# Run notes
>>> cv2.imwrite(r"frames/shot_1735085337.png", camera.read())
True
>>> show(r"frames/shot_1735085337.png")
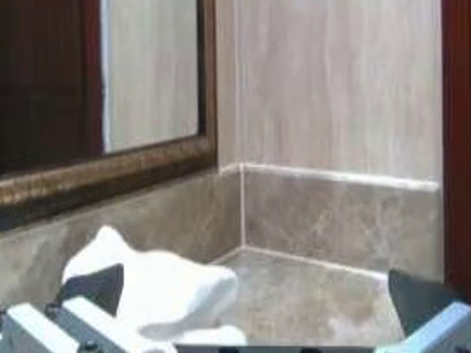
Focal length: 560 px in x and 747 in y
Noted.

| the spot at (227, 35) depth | 1.074 meters |
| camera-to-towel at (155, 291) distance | 0.666 meters |
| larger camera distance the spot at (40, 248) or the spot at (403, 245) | the spot at (403, 245) |
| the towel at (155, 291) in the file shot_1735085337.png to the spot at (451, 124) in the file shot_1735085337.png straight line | 0.499 meters |
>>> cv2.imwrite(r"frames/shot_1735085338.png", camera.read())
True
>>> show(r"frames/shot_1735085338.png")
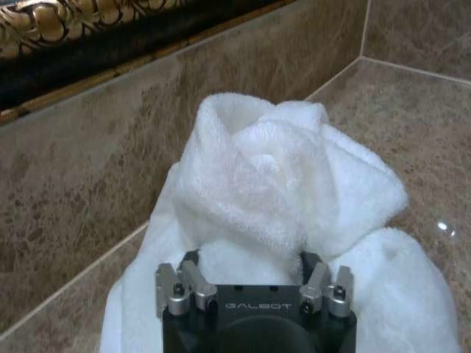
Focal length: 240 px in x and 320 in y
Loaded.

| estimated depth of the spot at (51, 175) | 0.203 meters |
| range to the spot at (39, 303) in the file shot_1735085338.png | 0.224 meters |
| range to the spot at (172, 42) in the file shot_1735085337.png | 1.171 meters |
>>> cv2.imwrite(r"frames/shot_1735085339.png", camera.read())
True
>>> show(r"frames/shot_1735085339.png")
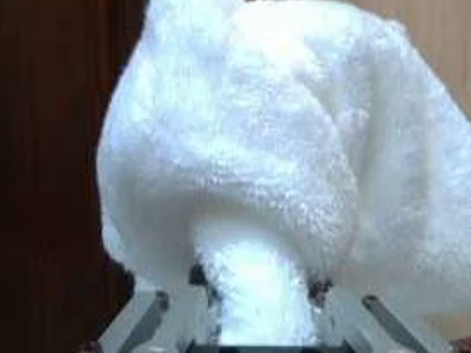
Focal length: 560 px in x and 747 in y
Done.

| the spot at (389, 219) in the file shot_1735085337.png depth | 0.944 meters |
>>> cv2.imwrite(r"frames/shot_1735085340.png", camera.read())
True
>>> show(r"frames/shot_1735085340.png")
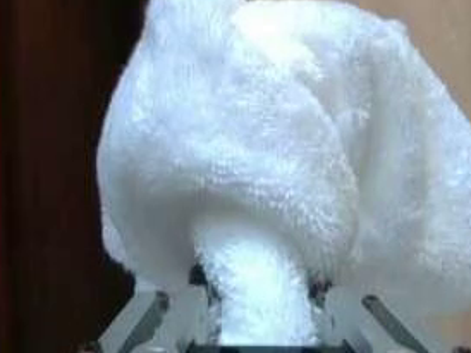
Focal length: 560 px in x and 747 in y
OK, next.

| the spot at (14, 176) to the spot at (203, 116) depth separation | 0.433 meters |
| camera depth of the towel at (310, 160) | 0.190 meters |
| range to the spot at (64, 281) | 0.658 meters |
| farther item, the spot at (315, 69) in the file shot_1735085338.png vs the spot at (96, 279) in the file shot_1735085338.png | the spot at (315, 69) in the file shot_1735085338.png |
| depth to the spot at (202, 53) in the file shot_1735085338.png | 0.267 meters |
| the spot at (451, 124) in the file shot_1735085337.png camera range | 0.871 meters |
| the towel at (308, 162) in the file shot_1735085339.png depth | 0.193 meters |
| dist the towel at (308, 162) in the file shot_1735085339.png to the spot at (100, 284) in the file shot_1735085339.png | 0.596 meters |
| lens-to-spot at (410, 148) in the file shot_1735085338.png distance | 0.300 meters |
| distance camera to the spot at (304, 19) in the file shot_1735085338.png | 0.349 meters |
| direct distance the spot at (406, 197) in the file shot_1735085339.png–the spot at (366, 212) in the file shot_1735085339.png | 0.017 meters |
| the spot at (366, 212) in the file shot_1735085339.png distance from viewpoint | 0.220 meters |
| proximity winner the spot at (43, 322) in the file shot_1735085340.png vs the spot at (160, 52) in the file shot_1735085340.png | the spot at (160, 52) in the file shot_1735085340.png |
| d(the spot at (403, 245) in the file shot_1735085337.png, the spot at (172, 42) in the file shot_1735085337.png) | 0.554 meters |
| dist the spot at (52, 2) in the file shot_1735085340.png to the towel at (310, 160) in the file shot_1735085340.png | 0.519 meters |
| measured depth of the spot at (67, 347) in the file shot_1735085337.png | 0.147 meters |
